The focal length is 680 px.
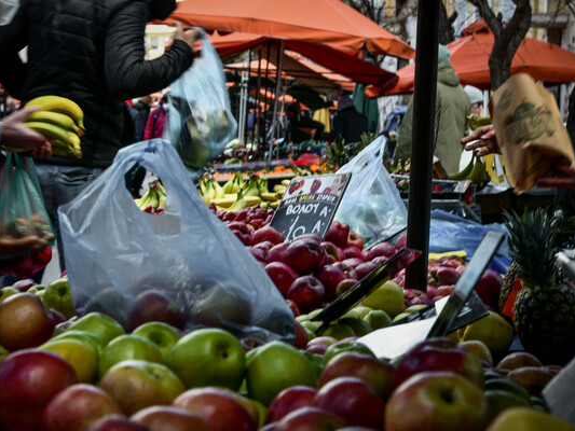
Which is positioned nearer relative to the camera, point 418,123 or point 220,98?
point 418,123

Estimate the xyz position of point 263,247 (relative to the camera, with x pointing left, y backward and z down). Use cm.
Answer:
(11, -317, 15)

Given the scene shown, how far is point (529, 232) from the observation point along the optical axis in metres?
2.40

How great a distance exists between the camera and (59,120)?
3159 mm

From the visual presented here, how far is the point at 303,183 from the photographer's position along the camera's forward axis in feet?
12.7

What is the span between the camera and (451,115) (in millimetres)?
8666

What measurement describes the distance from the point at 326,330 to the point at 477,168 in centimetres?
577

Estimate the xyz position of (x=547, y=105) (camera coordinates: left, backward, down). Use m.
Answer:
(-0.73, -1.91, -0.31)

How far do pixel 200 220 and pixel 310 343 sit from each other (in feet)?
1.56

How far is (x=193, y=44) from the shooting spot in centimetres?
424

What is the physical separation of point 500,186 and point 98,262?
255 inches

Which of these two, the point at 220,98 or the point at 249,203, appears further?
the point at 249,203

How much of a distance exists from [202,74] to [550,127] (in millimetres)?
2864

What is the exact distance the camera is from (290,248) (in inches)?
110

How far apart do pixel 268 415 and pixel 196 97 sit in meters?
3.30

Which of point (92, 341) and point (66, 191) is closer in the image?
point (92, 341)

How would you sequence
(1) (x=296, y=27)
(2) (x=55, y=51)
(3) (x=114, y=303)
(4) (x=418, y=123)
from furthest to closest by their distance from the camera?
(1) (x=296, y=27) > (2) (x=55, y=51) > (4) (x=418, y=123) > (3) (x=114, y=303)

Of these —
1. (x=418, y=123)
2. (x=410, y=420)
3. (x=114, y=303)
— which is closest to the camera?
(x=410, y=420)

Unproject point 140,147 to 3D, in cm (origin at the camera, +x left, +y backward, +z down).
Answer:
(44, -205, -21)

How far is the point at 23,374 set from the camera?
3.83 ft

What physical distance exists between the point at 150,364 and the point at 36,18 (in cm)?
311

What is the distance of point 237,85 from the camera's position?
19218 millimetres

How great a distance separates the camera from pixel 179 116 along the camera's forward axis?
4226 millimetres
